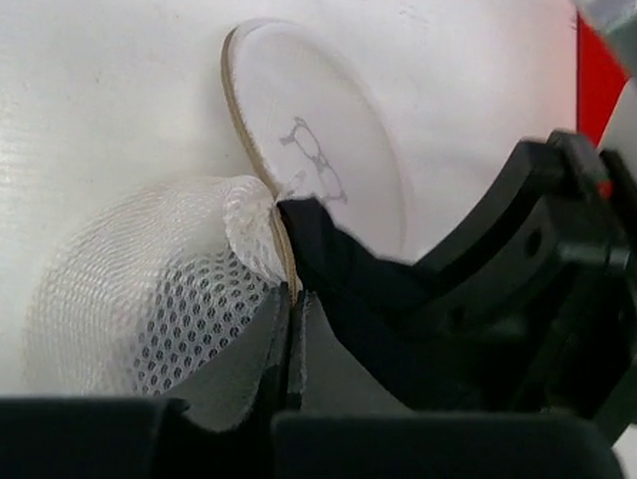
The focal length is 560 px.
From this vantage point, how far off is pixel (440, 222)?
Looks like 40.5 centimeters.
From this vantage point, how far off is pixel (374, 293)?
Looks like 17.5 centimeters.
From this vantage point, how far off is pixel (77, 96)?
Looks like 28.1 centimeters.
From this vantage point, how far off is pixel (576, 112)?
Looks like 49.0 centimeters.
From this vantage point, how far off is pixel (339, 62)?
Looks like 36.4 centimeters.
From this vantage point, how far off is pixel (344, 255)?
Looks like 17.4 centimeters.
